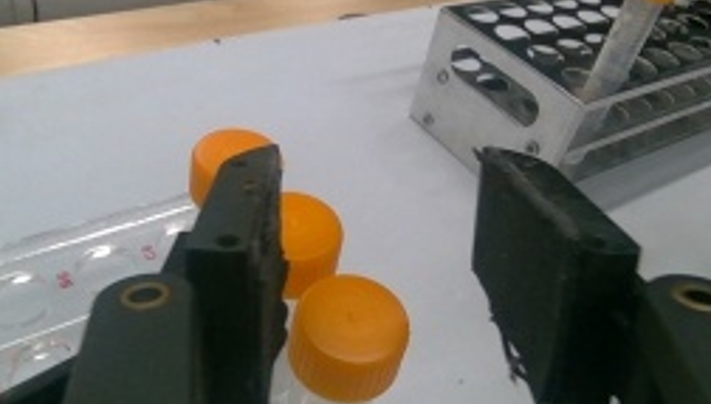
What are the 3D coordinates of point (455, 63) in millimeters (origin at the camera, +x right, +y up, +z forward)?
(56, 79, 350)

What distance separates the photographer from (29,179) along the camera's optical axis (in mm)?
286

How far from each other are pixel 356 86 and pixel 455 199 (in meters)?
0.116

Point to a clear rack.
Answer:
(23,292)

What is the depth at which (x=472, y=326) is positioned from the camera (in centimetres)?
27.1

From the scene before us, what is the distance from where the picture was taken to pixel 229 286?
0.077 m

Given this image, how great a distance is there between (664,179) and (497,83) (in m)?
0.129

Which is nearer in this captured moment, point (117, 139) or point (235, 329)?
point (235, 329)

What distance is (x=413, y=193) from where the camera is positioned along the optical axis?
0.332 meters

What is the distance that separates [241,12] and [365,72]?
147mm

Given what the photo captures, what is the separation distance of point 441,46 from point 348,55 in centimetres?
10.3

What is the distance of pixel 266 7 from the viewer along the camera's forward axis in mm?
515

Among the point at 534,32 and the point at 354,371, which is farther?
the point at 534,32

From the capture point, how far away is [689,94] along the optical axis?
0.357 meters

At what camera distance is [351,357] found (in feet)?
0.335

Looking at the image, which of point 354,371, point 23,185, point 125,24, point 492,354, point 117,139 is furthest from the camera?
point 125,24

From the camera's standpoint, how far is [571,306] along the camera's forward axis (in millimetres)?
79

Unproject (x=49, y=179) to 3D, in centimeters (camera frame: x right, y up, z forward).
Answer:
(-14.9, 1.1, 28.9)
